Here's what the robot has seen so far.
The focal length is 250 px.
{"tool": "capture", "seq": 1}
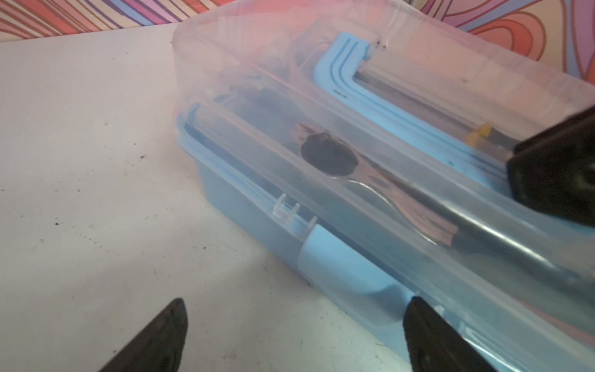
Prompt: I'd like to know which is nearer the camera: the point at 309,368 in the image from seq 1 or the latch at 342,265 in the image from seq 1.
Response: the latch at 342,265 in the image from seq 1

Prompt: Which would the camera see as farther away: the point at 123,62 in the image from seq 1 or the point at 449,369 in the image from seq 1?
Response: the point at 123,62 in the image from seq 1

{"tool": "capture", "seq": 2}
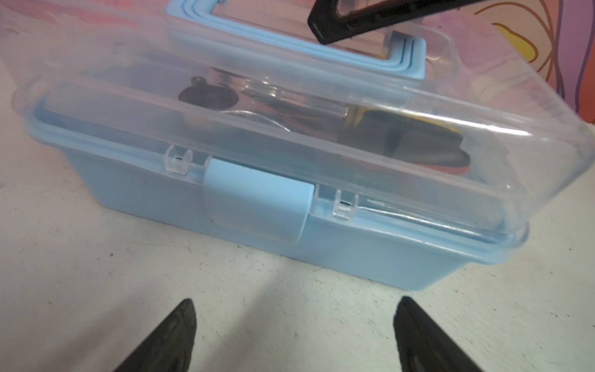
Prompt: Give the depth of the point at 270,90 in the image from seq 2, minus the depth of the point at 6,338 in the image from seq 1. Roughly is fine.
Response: -35 millimeters

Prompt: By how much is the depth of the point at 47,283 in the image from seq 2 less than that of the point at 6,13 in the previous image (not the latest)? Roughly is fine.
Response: 139 millimeters

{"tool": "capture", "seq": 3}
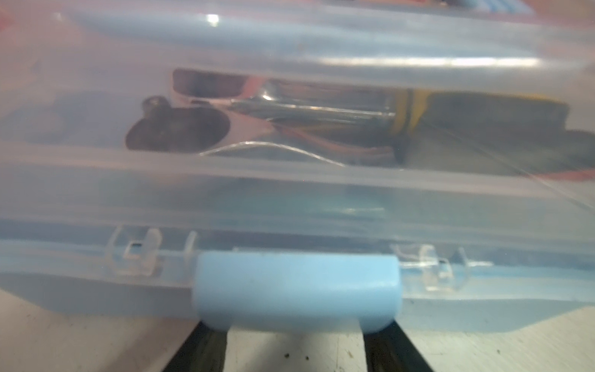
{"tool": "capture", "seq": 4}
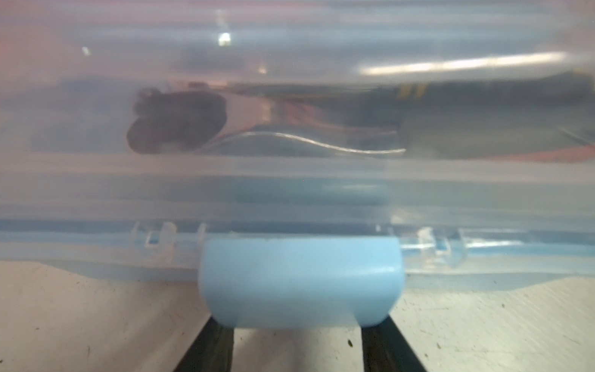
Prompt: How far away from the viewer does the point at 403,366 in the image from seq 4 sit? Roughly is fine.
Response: 64 millimeters

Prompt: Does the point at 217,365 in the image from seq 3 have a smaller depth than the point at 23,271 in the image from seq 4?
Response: yes

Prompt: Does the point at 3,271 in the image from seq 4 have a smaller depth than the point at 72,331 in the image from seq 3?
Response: no

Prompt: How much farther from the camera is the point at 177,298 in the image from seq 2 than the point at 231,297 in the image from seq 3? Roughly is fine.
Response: 102 millimeters

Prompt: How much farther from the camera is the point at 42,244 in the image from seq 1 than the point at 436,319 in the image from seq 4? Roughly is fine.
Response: 42 millimeters

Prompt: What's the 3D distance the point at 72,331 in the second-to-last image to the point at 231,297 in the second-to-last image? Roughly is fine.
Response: 123 millimeters

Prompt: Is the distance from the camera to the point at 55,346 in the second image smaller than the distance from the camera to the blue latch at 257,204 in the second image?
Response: no

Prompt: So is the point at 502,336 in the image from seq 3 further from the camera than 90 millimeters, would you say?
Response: yes

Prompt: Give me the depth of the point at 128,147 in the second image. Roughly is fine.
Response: 117 millimeters

